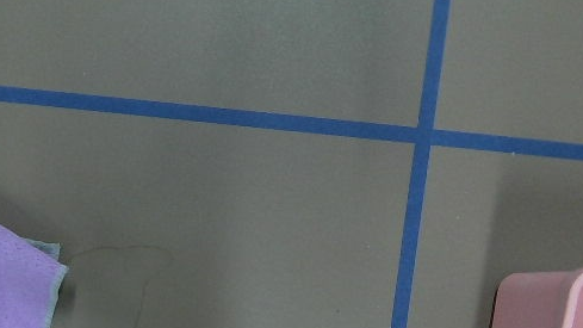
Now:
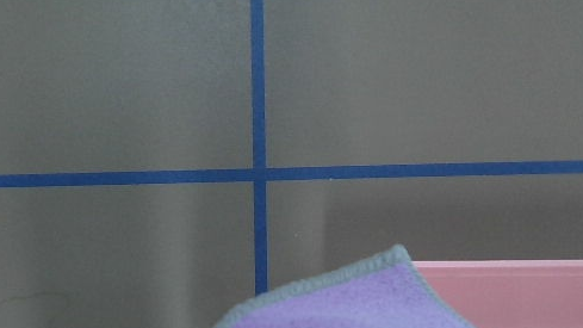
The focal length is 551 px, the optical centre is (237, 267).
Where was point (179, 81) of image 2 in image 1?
[341, 6]
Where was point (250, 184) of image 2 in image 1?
[411, 146]
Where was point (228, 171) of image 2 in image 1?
[385, 126]
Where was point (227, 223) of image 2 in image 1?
[374, 191]
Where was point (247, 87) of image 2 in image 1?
[425, 24]
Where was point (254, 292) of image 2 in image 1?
[395, 280]
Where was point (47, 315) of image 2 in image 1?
[141, 272]
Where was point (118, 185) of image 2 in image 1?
[248, 127]
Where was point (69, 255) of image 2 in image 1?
[177, 205]
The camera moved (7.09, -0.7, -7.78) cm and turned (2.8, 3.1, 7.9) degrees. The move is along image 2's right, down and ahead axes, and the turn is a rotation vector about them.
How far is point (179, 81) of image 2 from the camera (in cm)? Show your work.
In image 1: (341, 6)
Lens distortion: small
With the camera's turn undone = (341, 6) rotated by (-2.8, -3.1, -7.9) degrees = (275, 30)
Parallax in x = 275 - 179 = 96 px
Pixels from centre = 275 - 237 = 38 px
Depth = (focal length * move right - pixels from centre * move ahead) / parallax = (551 * 7.09 - 38 * (-7.78)) / 96 = (3906.59 - (-295.64)) / 96 = 4202.23 / 96 = 43.8 cm
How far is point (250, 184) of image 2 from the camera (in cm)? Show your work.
In image 1: (411, 146)
Lens distortion: small
With the camera's turn undone = (411, 146) rotated by (-2.8, -3.1, -7.9) degrees = (361, 155)
Parallax in x = 361 - 250 = 111 px
Pixels from centre = 361 - 237 = 124 px
Depth = (focal length * move right - pixels from centre * move ahead) / parallax = (551 * 7.09 - 124 * (-7.78)) / 111 = (3906.59 - (-964.72)) / 111 = 4871.31 / 111 = 43.9 cm
